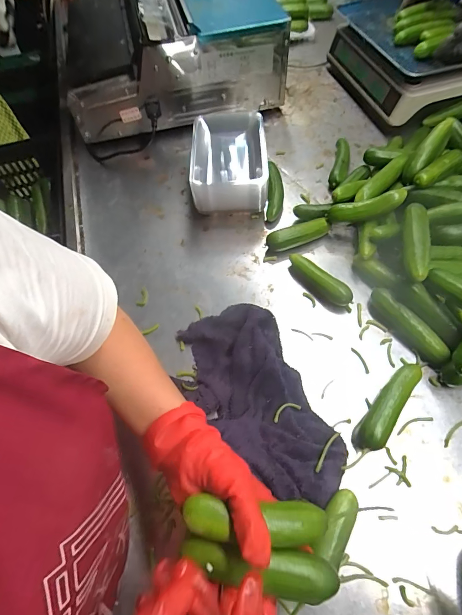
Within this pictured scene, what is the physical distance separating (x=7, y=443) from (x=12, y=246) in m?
0.12

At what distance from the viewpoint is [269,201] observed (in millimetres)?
594

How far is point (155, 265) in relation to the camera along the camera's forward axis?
568mm

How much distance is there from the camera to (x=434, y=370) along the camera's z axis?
0.45 metres

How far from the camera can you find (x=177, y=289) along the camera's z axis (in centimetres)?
54.0

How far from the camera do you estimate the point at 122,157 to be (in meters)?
0.71

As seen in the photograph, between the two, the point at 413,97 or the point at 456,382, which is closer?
the point at 456,382

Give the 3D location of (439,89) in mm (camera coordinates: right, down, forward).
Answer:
(401, -419, 650)

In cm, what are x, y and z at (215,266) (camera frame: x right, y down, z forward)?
(-2.5, -6.8, 55.5)

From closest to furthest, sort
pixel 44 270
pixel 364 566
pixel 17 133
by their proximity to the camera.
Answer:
pixel 44 270 < pixel 364 566 < pixel 17 133

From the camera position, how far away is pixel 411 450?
0.40 metres

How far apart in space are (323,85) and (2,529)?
3.115ft

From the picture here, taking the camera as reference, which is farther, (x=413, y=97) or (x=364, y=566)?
(x=413, y=97)

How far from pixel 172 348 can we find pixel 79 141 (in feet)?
1.70

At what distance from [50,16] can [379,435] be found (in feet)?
5.67

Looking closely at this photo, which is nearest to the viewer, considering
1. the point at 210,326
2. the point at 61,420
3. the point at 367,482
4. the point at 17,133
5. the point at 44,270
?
the point at 61,420

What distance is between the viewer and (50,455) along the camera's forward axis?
0.645 ft

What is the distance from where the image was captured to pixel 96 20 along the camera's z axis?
83.4cm

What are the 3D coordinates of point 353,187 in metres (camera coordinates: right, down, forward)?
(0.202, -0.197, 0.555)

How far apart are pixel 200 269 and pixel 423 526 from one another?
44.0 centimetres

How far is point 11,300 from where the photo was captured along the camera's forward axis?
0.20 metres

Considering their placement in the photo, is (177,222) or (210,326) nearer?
(210,326)

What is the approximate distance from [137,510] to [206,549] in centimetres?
13.5
